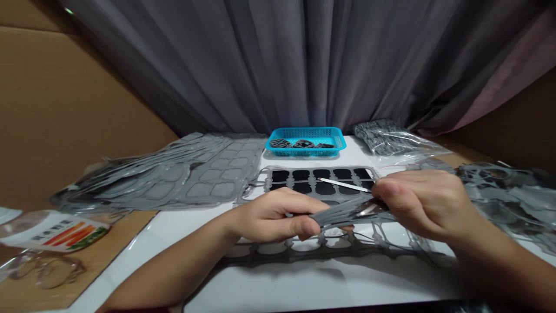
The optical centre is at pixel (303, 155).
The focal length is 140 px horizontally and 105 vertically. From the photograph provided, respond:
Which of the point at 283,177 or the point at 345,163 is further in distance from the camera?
the point at 345,163

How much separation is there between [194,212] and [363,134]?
60.8 centimetres

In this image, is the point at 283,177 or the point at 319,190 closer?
the point at 319,190

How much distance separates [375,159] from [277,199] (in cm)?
44.1

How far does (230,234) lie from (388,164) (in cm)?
48.0

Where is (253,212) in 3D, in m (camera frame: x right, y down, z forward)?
(-0.047, 0.071, 0.131)

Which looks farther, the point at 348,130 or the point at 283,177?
the point at 348,130

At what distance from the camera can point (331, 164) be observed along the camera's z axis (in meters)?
0.470

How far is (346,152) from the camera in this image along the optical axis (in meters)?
0.527

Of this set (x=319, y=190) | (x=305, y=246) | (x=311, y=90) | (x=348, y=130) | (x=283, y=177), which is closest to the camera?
(x=305, y=246)

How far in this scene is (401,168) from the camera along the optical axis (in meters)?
0.438

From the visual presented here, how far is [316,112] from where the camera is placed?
54.3cm

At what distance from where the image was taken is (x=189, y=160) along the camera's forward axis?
459 mm

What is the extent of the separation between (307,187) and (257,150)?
27.1 cm

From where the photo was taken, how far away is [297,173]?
0.435 meters

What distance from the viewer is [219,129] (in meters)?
0.608

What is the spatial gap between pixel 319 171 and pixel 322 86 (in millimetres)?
368

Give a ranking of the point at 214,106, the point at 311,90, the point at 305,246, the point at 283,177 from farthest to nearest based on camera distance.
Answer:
1. the point at 214,106
2. the point at 311,90
3. the point at 283,177
4. the point at 305,246

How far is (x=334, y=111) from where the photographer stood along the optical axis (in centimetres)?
57.3

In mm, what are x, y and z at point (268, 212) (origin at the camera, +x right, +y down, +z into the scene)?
(-32, 68, 125)

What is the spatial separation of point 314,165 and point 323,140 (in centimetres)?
19.9

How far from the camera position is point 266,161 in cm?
49.2

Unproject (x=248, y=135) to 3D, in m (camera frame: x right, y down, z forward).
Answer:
(-0.252, -0.118, 0.632)
